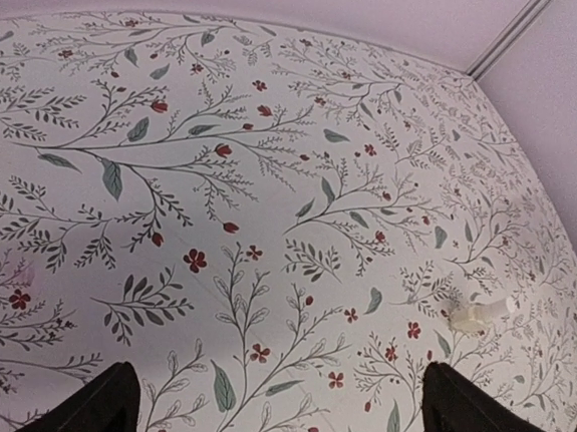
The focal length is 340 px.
> Depth reading at point (426, 1) in m?
0.498 meters
> Let me know the depth of point (153, 295). Give it in m.
0.211 meters
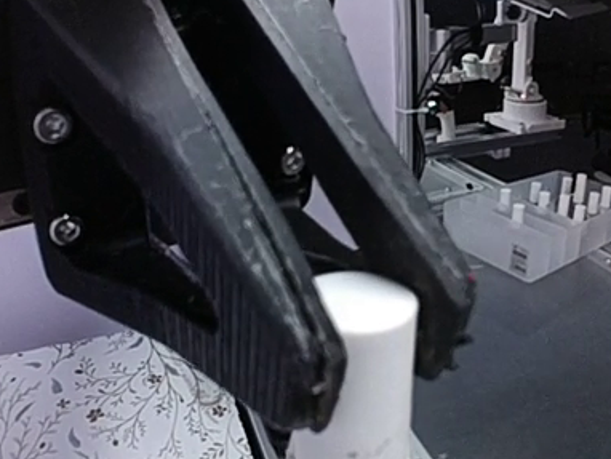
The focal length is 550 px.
> Depth reading at point (402, 371) in m?
0.062 meters
> Let me know the depth of point (181, 432). Give it in m.
0.476 meters
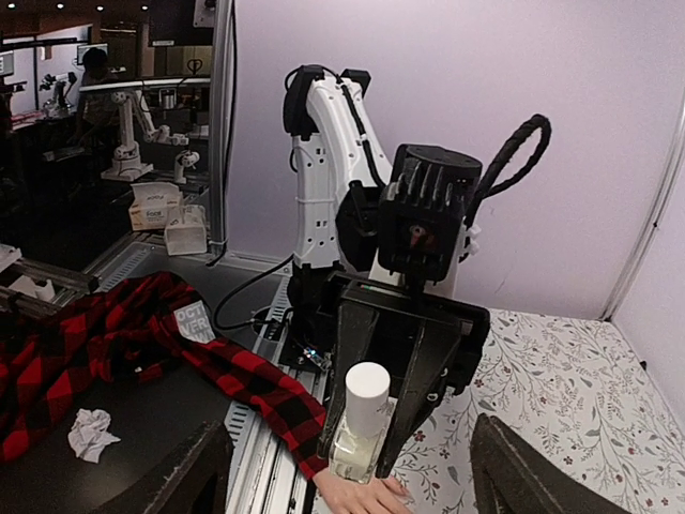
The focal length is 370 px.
> Depth reading at point (238, 438) in m?
0.427 meters
> Let me know the depth of point (71, 301). Give it in m.
0.594 meters
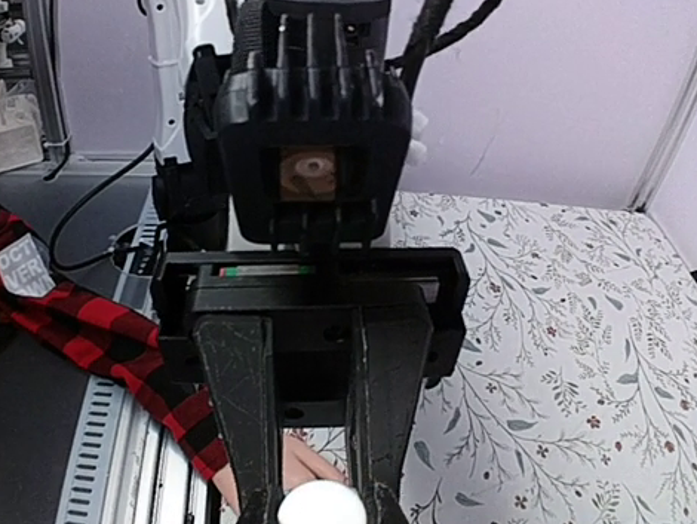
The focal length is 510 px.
> Depth reading at point (100, 355) in m?
0.434 meters
> Let me know the depth of point (619, 11). Give it in m.
0.627 meters
